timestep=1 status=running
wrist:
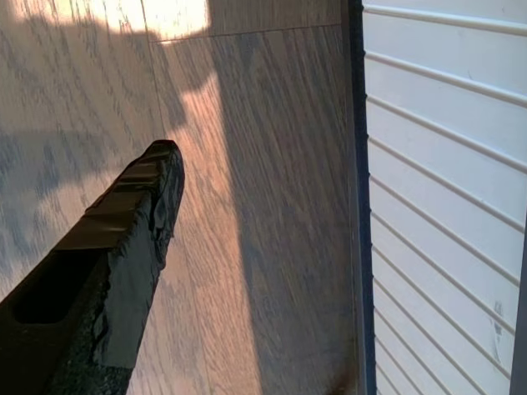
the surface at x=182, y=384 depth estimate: 0.437 meters.
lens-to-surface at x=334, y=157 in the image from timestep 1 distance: 0.405 meters.
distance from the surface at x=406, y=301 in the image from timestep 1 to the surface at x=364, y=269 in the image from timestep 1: 0.047 meters.
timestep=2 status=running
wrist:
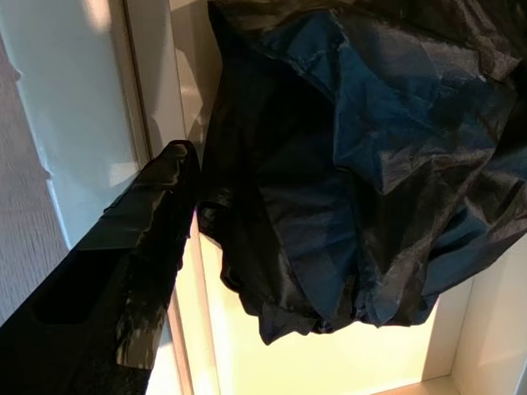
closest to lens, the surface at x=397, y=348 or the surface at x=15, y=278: The surface at x=397, y=348.
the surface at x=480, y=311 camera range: 0.345 meters.
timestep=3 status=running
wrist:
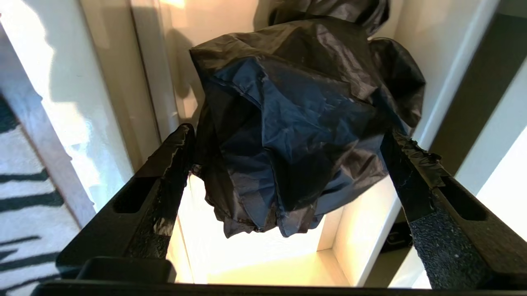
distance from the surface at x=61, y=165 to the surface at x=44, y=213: 0.133 meters.
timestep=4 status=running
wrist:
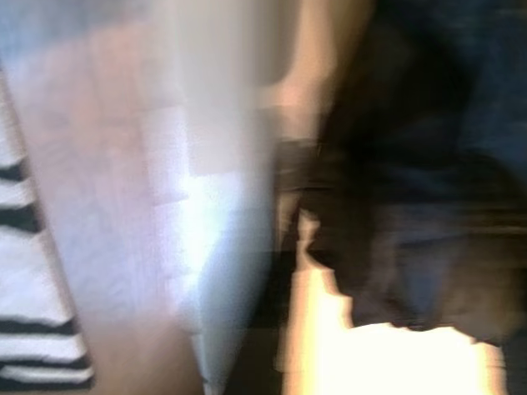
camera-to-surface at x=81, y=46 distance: 0.524 meters.
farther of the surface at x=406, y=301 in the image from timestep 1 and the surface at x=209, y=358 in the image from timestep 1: The surface at x=209, y=358 in the image from timestep 1.
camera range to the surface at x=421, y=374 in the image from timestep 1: 0.264 meters.
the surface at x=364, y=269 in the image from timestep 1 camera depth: 0.308 meters.
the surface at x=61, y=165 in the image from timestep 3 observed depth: 0.509 meters.
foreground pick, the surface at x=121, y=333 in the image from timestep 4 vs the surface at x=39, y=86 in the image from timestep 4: The surface at x=39, y=86 in the image from timestep 4.
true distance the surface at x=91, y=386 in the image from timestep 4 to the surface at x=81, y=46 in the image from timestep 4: 0.527 meters.
